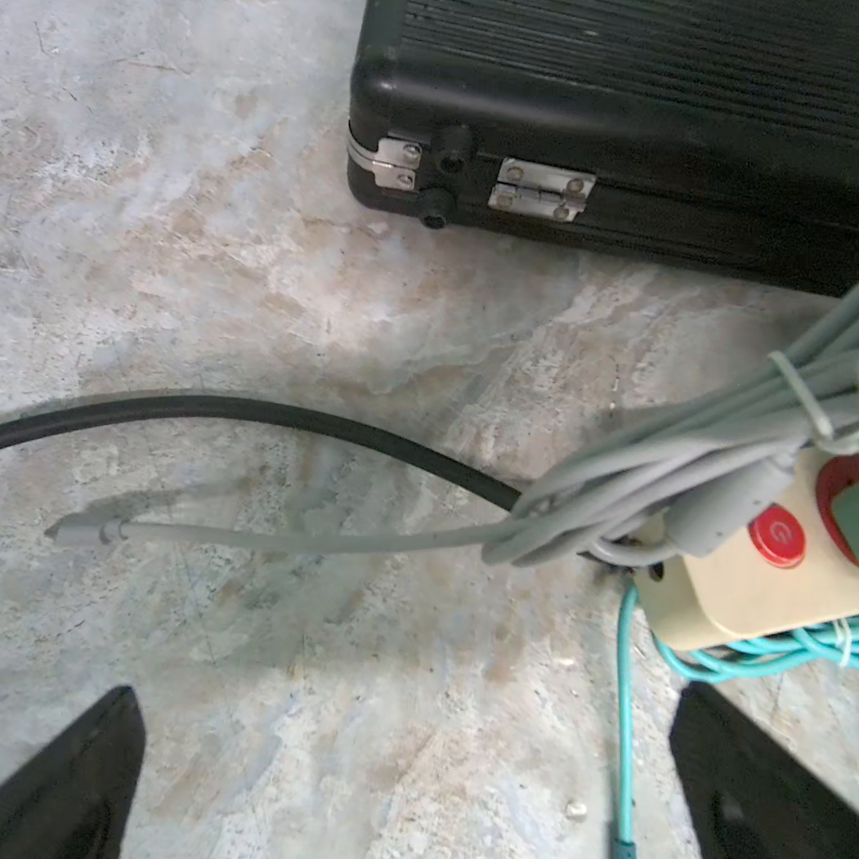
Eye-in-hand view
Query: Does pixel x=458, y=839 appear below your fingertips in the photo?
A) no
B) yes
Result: B
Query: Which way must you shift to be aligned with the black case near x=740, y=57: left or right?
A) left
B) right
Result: B
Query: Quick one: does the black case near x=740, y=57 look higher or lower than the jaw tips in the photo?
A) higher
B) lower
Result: A
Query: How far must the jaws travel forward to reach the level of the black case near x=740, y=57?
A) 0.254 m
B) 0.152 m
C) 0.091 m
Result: B
